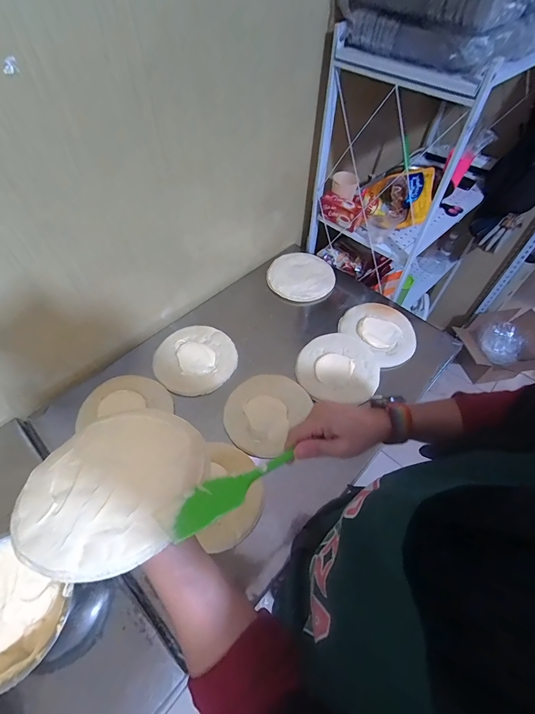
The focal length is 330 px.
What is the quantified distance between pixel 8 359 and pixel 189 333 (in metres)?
0.38

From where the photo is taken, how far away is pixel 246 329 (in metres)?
0.96

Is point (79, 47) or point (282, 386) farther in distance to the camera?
point (282, 386)

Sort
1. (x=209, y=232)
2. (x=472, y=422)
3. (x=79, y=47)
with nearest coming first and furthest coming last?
(x=472, y=422), (x=79, y=47), (x=209, y=232)

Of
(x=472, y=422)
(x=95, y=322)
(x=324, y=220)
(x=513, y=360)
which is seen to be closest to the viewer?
(x=472, y=422)

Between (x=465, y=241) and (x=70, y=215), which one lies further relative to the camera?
(x=465, y=241)

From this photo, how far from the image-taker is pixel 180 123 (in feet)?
2.15

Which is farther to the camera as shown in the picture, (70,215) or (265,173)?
(265,173)

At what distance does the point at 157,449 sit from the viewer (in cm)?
37.0

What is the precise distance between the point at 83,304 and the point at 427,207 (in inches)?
34.74

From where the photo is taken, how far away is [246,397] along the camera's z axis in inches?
29.82

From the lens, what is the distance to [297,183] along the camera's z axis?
0.95 metres

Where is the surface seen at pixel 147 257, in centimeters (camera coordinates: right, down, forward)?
(-26.7, -22.1, 73.8)

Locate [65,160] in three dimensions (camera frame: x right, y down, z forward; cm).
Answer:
(-31.3, -30.4, 51.6)

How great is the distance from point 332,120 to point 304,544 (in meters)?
0.93

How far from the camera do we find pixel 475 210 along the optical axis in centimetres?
101.4

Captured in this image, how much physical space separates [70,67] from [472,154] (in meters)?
1.04

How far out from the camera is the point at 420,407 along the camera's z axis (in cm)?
40.9

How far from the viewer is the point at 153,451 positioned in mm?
367

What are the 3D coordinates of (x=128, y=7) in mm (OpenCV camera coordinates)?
(-193, -484, 463)

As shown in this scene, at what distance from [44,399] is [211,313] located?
45.5cm

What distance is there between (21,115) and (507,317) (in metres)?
1.79

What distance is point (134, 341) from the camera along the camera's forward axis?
32.82 inches
